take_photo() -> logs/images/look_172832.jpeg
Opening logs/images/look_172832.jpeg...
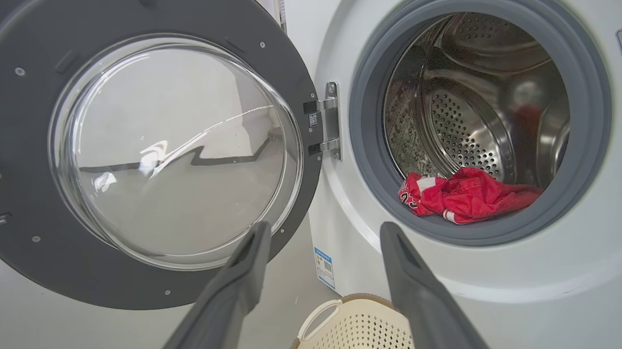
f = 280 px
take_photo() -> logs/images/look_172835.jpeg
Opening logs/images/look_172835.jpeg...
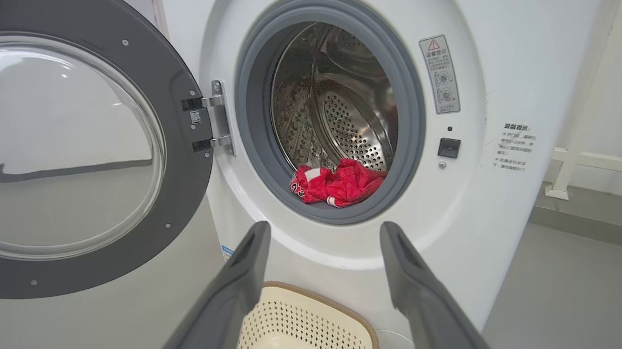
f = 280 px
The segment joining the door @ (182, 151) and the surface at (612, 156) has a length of 53.4 inches.
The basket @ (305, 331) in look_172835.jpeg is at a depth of 22.2 inches.
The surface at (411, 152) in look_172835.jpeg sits 13.9 inches from the camera.
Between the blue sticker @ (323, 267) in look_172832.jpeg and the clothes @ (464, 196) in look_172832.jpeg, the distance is 15.9 inches.
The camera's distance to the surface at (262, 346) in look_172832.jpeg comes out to 23.6 inches.
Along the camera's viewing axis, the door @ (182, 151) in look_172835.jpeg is 19.5 inches out.
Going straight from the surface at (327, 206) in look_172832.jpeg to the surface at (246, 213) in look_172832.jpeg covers 7.4 inches.
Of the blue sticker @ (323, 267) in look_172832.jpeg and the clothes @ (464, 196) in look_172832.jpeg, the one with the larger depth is the blue sticker.
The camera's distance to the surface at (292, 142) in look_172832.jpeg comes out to 19.2 inches.
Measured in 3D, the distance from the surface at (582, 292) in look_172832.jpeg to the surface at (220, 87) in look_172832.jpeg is 20.4 inches.
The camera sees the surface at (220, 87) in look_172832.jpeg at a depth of 16.5 inches.
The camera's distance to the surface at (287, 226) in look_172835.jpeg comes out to 21.6 inches.
